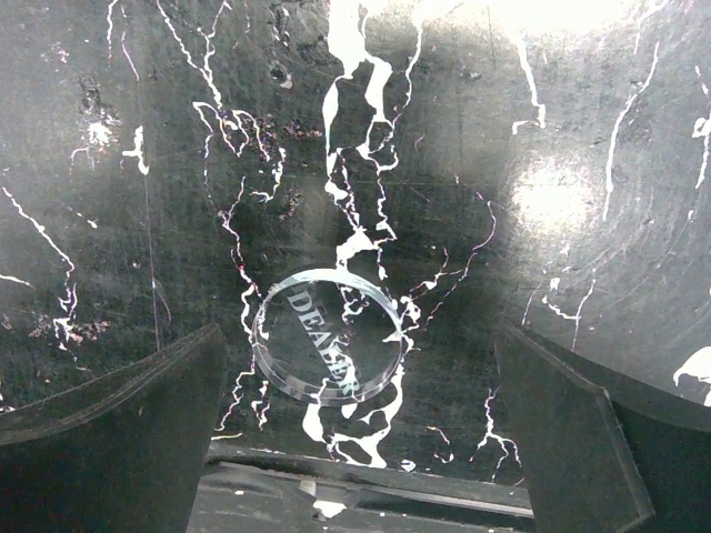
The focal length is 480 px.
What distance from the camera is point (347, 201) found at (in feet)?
0.547

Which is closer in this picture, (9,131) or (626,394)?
(626,394)

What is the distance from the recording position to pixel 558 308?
175 mm

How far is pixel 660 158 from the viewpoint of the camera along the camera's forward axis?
150mm

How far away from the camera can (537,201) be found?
0.160m

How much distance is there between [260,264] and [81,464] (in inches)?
4.37

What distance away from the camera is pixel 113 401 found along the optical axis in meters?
0.088

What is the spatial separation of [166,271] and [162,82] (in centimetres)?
6.9

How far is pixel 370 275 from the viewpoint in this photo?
7.00 inches

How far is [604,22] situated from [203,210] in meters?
0.141

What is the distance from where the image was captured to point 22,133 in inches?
6.65

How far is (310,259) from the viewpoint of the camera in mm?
177

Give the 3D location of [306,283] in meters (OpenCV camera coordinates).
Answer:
(-0.018, 0.006, 0.180)

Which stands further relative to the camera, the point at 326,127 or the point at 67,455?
the point at 326,127

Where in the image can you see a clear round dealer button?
(330, 350)

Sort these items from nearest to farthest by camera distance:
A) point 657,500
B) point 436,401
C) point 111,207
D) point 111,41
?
point 657,500 < point 111,41 < point 111,207 < point 436,401

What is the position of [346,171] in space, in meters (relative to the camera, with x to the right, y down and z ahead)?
(-0.003, -0.032, 0.163)

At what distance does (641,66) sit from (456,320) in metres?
0.102
